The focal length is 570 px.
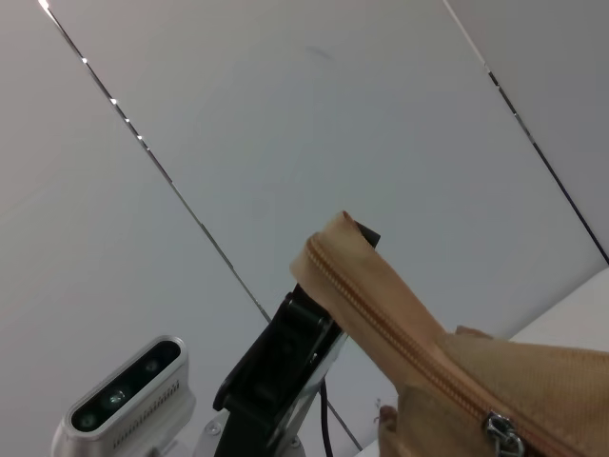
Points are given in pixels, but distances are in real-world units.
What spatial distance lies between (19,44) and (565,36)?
0.61 metres

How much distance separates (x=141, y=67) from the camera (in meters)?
0.66

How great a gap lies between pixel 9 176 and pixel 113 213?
0.387 feet

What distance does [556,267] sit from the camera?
2.428ft

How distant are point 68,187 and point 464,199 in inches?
18.54

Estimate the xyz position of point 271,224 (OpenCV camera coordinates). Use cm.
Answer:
(-4.7, -0.7, 69.1)

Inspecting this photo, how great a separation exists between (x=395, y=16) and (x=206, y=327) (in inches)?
17.15

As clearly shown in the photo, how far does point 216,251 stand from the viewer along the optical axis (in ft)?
2.25

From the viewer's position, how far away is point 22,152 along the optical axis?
0.65 m

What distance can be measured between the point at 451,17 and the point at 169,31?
1.101ft

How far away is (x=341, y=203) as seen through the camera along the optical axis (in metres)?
0.70

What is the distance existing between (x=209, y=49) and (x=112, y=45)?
0.353 ft

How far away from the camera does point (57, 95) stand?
2.132 feet

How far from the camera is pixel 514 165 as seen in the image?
2.380 ft

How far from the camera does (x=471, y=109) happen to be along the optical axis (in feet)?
2.35

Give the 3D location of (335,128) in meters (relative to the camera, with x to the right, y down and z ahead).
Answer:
(0.030, -0.123, 0.695)

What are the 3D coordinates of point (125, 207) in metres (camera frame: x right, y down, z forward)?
(-0.214, -0.026, 0.667)

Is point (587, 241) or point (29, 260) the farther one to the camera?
point (587, 241)

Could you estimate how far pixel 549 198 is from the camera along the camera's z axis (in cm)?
73.3
